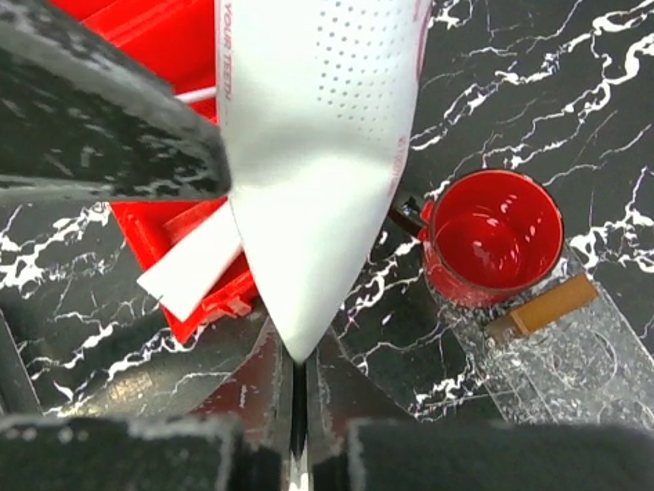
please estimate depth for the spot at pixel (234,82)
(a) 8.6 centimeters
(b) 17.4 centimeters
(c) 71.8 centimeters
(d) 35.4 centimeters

a

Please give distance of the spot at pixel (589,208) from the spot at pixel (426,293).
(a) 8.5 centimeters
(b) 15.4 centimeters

b

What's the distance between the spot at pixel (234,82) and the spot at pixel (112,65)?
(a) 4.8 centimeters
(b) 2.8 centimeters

b

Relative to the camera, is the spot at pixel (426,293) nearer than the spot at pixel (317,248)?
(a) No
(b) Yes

a

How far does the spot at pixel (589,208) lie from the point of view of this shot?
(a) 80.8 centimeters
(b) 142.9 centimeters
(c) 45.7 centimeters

c

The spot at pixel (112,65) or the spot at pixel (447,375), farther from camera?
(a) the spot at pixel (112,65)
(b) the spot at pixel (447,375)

b

